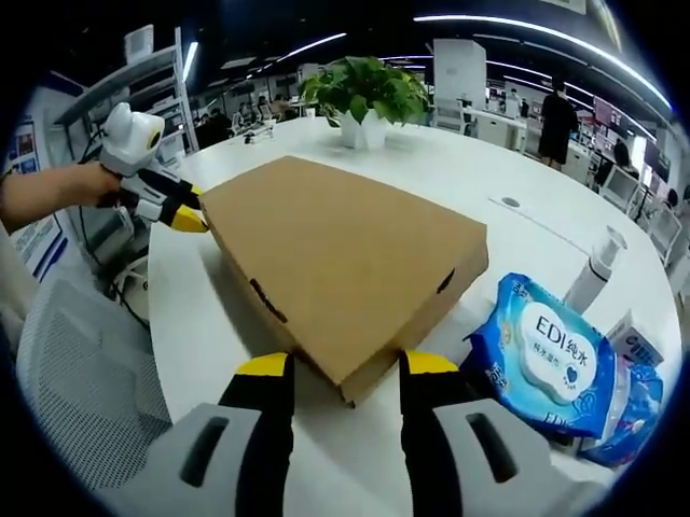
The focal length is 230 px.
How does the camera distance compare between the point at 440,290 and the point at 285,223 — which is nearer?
the point at 440,290

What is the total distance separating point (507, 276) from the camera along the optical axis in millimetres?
175

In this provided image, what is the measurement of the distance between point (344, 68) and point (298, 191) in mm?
462

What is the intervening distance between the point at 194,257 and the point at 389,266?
313mm

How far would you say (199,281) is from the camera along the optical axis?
259mm

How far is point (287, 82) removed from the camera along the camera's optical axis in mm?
4978

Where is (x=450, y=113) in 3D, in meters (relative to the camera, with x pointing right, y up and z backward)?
(1.437, 1.947, -2.452)

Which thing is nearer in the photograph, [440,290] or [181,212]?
[440,290]

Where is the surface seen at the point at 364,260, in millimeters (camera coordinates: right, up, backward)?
(11, -3, -133)

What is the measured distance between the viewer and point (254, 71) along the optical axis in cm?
441.3

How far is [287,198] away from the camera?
205 millimetres

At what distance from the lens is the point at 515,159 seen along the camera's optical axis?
0.587 meters

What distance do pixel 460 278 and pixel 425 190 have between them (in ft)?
1.014

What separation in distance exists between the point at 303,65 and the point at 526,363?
7200mm

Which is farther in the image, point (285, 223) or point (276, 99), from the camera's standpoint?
point (276, 99)

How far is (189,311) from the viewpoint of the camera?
0.221m

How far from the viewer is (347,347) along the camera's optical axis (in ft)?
0.308

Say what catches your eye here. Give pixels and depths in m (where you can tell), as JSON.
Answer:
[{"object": "grey chair", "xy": [76, 366]}, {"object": "white pump bottle", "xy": [596, 269]}, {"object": "box", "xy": [334, 253], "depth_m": 0.139}]
